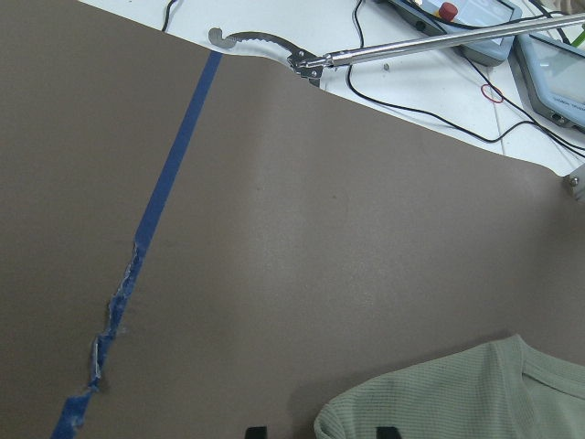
Question: Check whether the distance from the camera to the spot at x=577, y=368 exceeds 57 centimetres. Answer yes or no.
Answer: No.

Question: Check whether the distance from the camera to the spot at x=551, y=251 exceeds 30 centimetres. Answer yes or no.
Answer: Yes.

Question: Check whether the distance from the camera to the spot at x=549, y=357 exceeds 20 centimetres. Answer yes or no.
Answer: Yes.

Question: Check whether the distance from the camera to the spot at x=107, y=336 exceeds 14 centimetres. Answer yes or no.
Answer: Yes.

Question: Check whether the distance from the camera to the spot at x=166, y=183 exceeds 60 centimetres. Answer yes or no.
Answer: No.

